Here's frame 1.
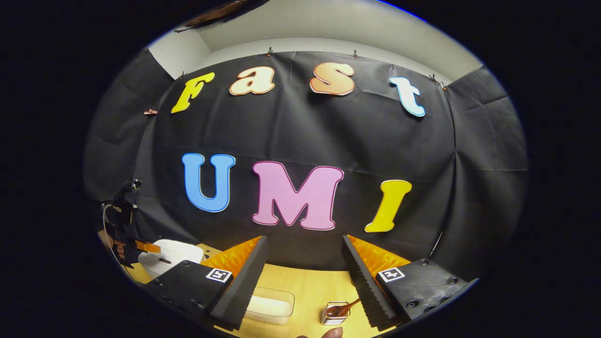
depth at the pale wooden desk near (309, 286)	51.7 cm
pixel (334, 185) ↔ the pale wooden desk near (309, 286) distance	55.6 cm
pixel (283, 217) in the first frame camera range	60.6 cm
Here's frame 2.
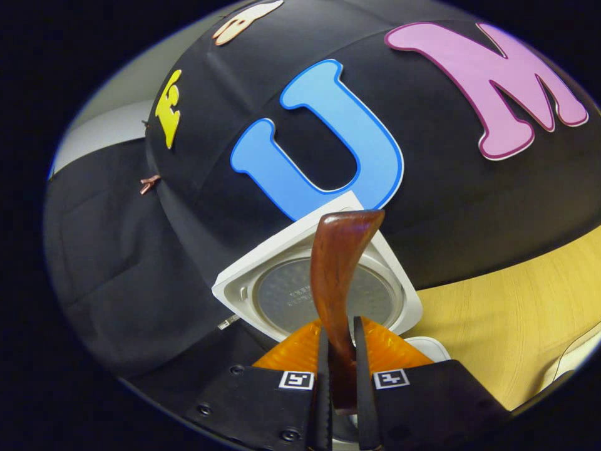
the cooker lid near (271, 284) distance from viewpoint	21.0 cm
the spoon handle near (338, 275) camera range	8.9 cm
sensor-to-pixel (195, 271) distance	64.8 cm
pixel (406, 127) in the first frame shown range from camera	54.2 cm
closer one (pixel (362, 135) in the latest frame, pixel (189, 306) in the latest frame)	pixel (362, 135) in the latest frame
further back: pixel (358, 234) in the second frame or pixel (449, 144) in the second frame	pixel (449, 144) in the second frame
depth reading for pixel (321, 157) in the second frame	32.7 cm
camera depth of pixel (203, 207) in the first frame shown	60.0 cm
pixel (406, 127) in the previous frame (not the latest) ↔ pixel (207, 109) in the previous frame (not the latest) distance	95.6 cm
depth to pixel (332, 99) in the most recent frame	25.7 cm
